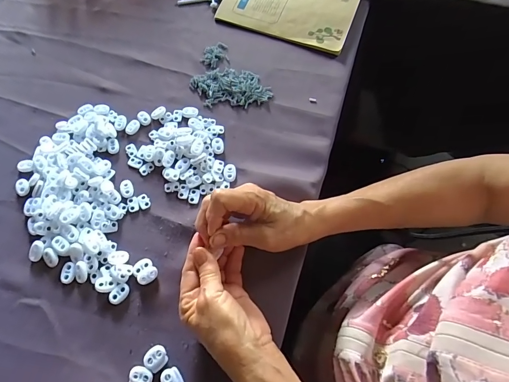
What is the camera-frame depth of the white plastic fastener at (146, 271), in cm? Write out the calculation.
Edges: (138, 261), (151, 282)
Real span across the view ≈ 2.8 cm
Span in the image = √((151 − 138)² + (282 − 261)²) = 25 px
Focal length ≈ 340 px
Distance from the camera = focal length × real span / span in the image = 340 × 2.8 / 25 = 38.1 cm
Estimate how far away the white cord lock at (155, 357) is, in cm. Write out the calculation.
Edges: (165, 348), (146, 368)
Real span across the view ≈ 2.7 cm
Span in the image = √((165 − 146)² + (368 − 348)²) = 28 px
Distance from the camera = focal length × real span / span in the image = 340 × 2.7 / 28 = 32.8 cm
